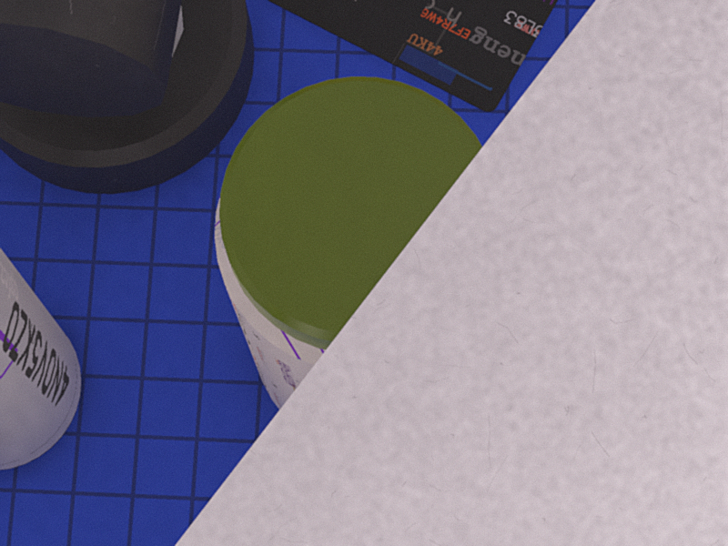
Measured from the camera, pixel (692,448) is 295 millimeters away.
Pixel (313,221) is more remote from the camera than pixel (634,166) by 190 millimeters.
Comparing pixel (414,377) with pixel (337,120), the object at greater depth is pixel (337,120).
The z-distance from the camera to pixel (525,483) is 294 millimeters.
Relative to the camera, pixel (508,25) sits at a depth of 659 millimeters.
